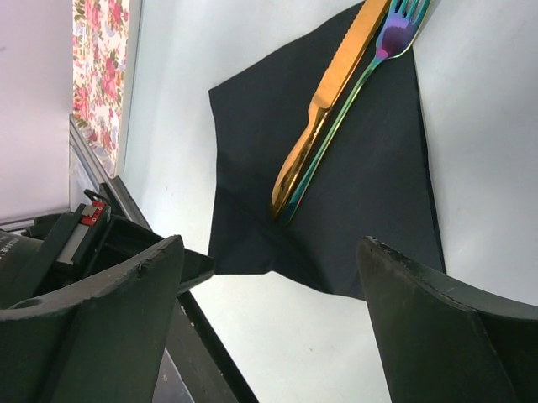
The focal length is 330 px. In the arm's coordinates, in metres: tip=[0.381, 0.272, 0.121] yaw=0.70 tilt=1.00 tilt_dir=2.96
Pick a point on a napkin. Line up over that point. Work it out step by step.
Napkin: pixel (370, 185)
Where the gripper would land: (380, 207)
Gap right in the image ≈ -0.008 m
Gap up in the image ≈ 0.014 m
Image right, in the arm's axes = (cos(yaw), sin(yaw)) = (cos(0.70), sin(0.70)) = (0.765, 0.644)
Image up, in the arm's axes = (-sin(yaw), cos(yaw)) = (-0.644, 0.765)
Move = gap right * image right + gap up * image up = -0.008 * (0.765, 0.644) + 0.014 * (-0.644, 0.765) = (-0.015, 0.006) m
New position = tip + move = (0.381, 0.272) + (-0.015, 0.006) = (0.366, 0.278) m
Length of the move = sqrt((-0.015)^2 + 0.006^2) = 0.016 m
Lined up before moving (within 0.02 m)? 0.016 < 0.02, so yes
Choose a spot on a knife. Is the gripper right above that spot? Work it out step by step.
Knife: pixel (336, 93)
Where the gripper would land: (380, 207)
Gap right in the image ≈ -0.034 m
Gap up in the image ≈ 0.077 m
Image right, in the arm's axes = (cos(yaw), sin(yaw)) = (cos(0.70), sin(0.70)) = (0.765, 0.644)
Image up, in the arm's axes = (-sin(yaw), cos(yaw)) = (-0.644, 0.765)
Move = gap right * image right + gap up * image up = -0.034 * (0.765, 0.644) + 0.077 * (-0.644, 0.765) = (-0.076, 0.037) m
New position = tip + move = (0.381, 0.272) + (-0.076, 0.037) = (0.305, 0.309) m
Length of the move = sqrt((-0.076)^2 + 0.037^2) = 0.085 m
Lined up (within 0.02 m)? 0.085 >= 0.02, so no
